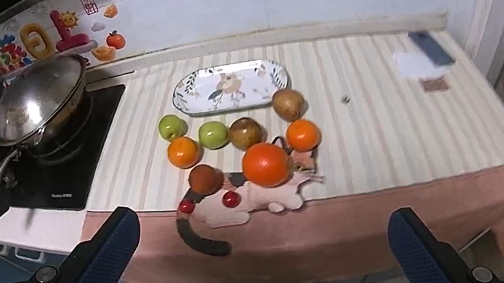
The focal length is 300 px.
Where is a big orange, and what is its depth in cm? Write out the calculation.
Position in the image: (265, 164)
Opposite edges: (242, 166), (288, 163)
Apparent size = √((288 − 242)² + (166 − 163)²) = 46 px
Real size ≈ 8.0 cm
Depth = focal length × real size / apparent size = 300 × 8.0 / 46 = 52.2 cm
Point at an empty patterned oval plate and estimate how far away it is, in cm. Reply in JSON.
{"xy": [231, 91], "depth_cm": 70.4}
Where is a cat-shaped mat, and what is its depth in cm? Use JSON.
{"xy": [246, 207], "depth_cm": 51.1}
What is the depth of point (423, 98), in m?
0.612
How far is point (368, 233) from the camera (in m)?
0.445
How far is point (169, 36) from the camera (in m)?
0.784
